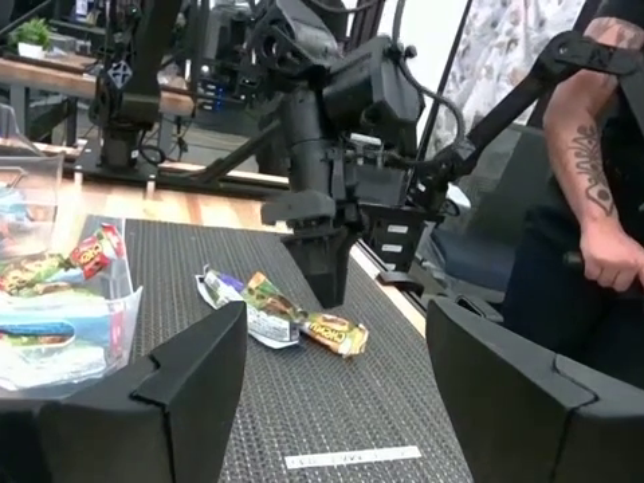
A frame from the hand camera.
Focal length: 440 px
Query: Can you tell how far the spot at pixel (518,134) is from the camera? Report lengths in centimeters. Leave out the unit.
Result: 221.7
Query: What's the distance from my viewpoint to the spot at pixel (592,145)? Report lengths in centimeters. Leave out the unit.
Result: 61.7
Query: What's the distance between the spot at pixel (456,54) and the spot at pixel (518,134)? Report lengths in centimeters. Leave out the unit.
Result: 106.7
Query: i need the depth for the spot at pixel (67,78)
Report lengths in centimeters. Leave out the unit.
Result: 181.7
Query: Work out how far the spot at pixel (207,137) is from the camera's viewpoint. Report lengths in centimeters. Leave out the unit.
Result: 326.0
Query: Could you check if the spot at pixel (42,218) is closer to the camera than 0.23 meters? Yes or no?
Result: No
